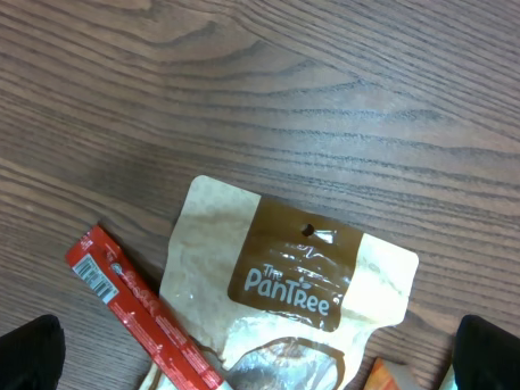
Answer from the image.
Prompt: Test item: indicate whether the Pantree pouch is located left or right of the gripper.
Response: Right

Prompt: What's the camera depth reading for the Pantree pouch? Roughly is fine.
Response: 219 millimetres

